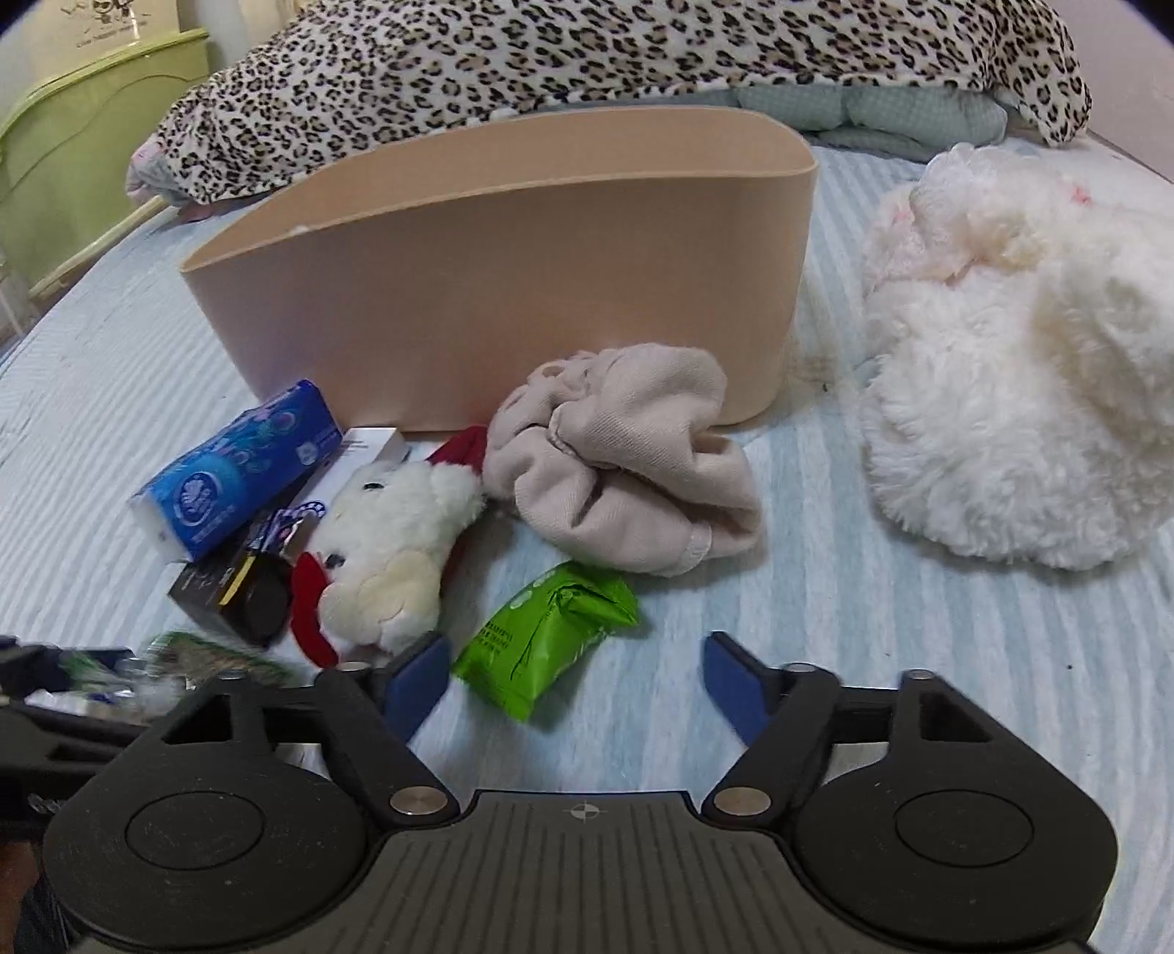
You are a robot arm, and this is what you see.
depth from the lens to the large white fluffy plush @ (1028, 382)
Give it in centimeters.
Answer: 14.1 cm
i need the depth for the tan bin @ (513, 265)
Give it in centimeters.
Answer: 17.1 cm
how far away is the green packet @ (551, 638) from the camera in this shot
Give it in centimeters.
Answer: 15.9 cm
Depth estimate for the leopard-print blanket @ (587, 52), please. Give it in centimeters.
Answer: 46.6 cm
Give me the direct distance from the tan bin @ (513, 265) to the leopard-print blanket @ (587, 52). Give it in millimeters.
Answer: 539 mm
